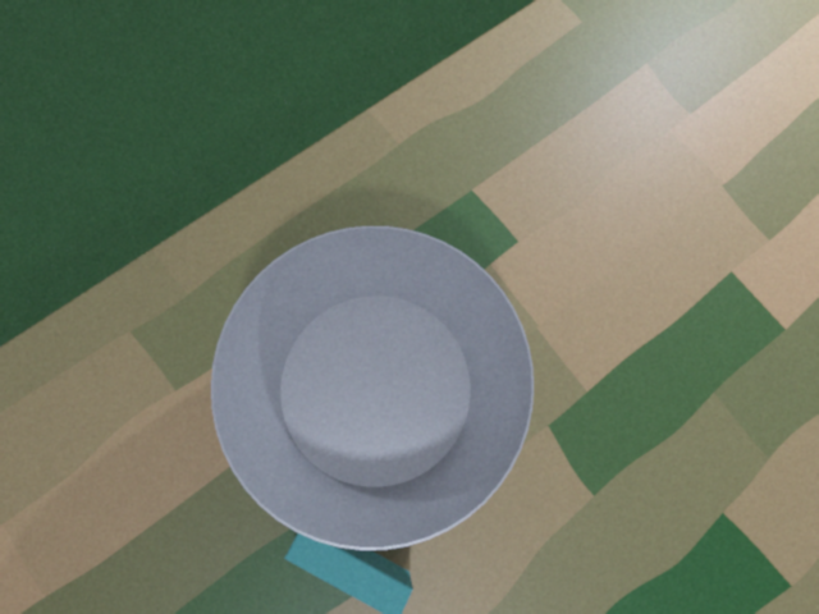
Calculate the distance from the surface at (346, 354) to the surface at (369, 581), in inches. approx. 6 in
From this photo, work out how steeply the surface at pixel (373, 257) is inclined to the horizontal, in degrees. approx. 73 deg
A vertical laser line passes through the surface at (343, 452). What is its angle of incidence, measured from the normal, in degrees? approx. 0 deg
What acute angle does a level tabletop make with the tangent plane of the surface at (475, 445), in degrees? approx. 69 deg
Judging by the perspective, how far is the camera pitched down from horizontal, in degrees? approx. 76 deg
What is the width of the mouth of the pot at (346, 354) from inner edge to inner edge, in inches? approx. 7 in
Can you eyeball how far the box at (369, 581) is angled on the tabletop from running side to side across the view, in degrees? approx. 27 deg
